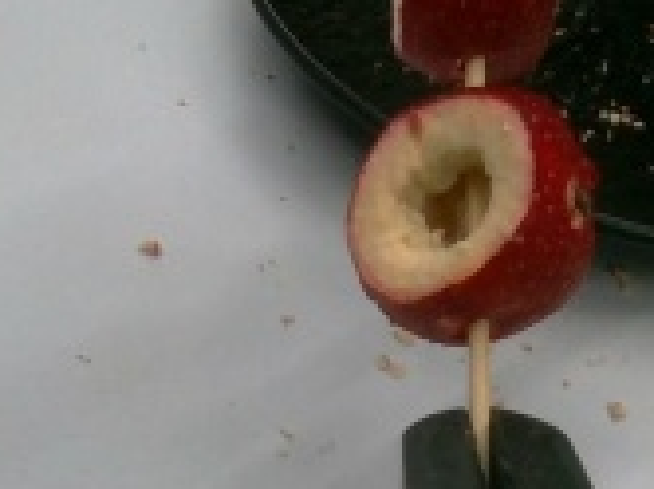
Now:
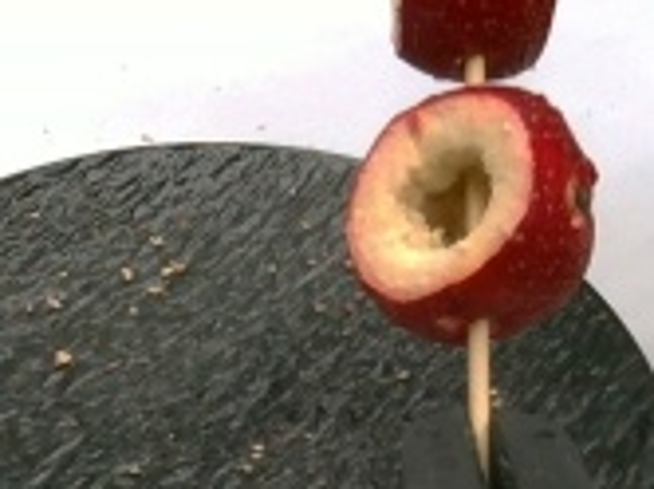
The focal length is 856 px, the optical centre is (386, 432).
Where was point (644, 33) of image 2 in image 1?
out of view
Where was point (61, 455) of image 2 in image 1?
hidden
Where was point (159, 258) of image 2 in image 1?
out of view
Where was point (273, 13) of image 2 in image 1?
out of view
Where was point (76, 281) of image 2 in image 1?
out of view
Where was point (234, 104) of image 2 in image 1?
out of view
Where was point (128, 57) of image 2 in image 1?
out of view
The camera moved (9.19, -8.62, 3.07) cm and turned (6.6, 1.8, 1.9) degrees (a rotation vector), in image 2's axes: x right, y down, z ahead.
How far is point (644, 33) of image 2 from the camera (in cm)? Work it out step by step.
In image 1: out of view, so can't triangulate
Depth by eye ≈ 41.6 cm
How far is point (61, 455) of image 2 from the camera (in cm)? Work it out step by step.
In image 1: hidden, so can't triangulate
Depth by eye ≈ 19.6 cm
